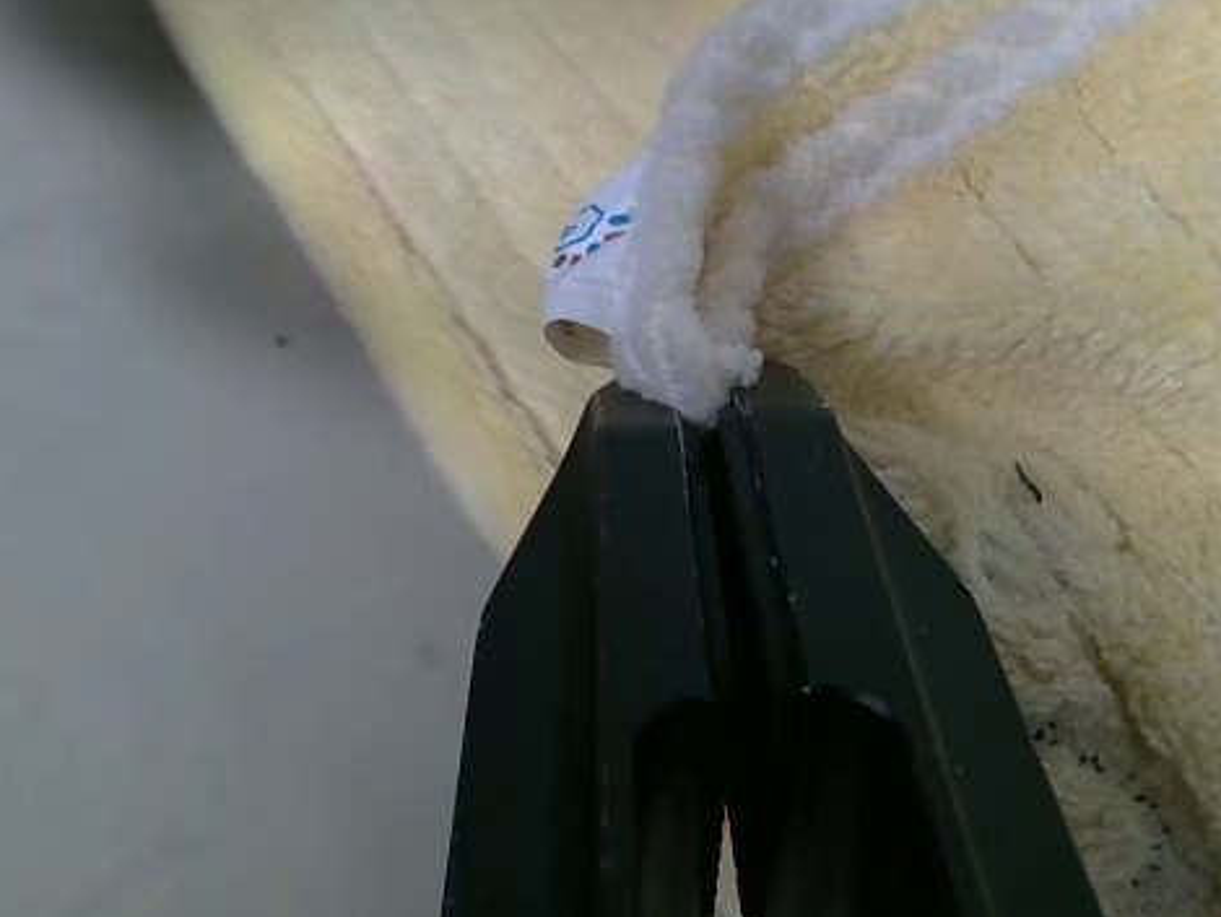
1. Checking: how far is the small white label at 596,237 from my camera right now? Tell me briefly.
The small white label at 596,237 sits 0.092 meters from the camera.
